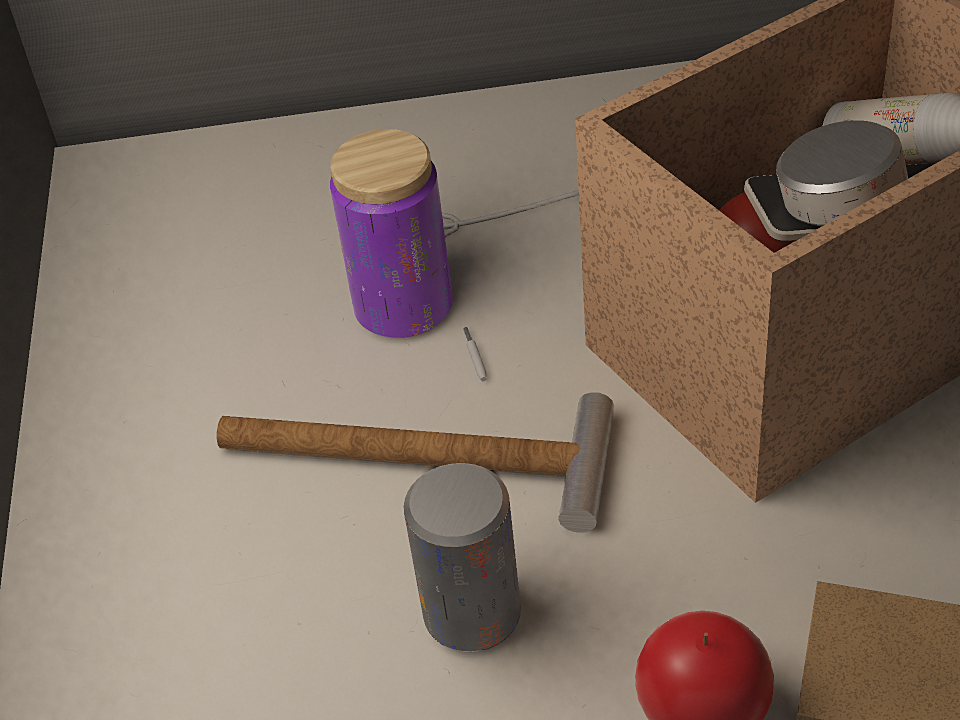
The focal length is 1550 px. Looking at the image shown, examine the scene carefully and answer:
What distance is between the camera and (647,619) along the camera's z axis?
1033 millimetres

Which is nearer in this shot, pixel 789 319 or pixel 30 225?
pixel 789 319

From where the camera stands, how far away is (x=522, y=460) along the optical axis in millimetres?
1112

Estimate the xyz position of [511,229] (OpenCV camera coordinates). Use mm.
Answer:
(27, -111, 1320)

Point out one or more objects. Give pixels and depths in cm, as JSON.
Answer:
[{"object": "jar", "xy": [391, 232], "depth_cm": 115.2}, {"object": "can", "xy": [463, 556], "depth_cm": 94.8}]

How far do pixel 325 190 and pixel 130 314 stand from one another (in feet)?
0.692

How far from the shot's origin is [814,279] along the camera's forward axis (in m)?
0.969

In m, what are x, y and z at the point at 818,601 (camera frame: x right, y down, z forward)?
(0.220, 0.157, 1.008)

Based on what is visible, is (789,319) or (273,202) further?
(273,202)

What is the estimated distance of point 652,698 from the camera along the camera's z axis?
92.8cm

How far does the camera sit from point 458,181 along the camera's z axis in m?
1.371

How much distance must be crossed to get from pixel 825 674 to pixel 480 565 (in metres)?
0.227

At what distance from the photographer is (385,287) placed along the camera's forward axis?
1.192 m

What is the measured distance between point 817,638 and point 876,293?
0.749 ft

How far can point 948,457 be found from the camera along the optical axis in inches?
43.63

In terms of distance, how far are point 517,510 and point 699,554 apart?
133 mm

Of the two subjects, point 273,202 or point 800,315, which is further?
point 273,202

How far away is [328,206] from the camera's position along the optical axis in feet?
4.465
